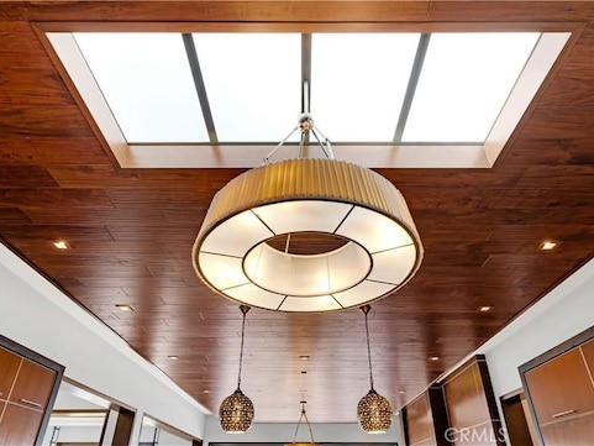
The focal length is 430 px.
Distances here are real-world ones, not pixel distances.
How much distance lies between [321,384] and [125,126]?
4.78m

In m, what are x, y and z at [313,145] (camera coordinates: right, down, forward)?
(0.08, -0.39, 2.12)

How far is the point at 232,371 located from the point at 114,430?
5.59 feet

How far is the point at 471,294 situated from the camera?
318cm

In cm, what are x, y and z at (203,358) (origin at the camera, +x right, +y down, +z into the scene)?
(-103, 149, 470)

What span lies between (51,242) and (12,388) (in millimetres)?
1253

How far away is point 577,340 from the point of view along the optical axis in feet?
9.98

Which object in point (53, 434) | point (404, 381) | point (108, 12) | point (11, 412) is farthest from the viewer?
point (53, 434)

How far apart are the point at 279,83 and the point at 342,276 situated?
90 cm

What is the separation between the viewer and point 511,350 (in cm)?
431

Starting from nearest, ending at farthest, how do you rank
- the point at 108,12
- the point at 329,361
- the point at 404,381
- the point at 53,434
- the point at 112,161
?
the point at 108,12
the point at 112,161
the point at 329,361
the point at 404,381
the point at 53,434

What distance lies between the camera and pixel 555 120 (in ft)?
5.69

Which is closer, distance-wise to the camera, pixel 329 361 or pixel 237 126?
pixel 237 126

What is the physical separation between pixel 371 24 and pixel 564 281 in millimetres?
2593

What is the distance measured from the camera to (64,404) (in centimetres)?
616

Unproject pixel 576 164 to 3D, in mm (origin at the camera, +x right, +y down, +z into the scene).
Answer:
(1302, -271, 1954)

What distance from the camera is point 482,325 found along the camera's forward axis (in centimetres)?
380

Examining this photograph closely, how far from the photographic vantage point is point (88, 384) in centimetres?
417

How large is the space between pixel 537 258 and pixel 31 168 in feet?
9.53

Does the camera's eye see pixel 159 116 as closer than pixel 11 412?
Yes

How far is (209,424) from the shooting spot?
9.07m

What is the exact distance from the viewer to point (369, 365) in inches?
184

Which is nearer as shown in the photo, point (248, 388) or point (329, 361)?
point (329, 361)
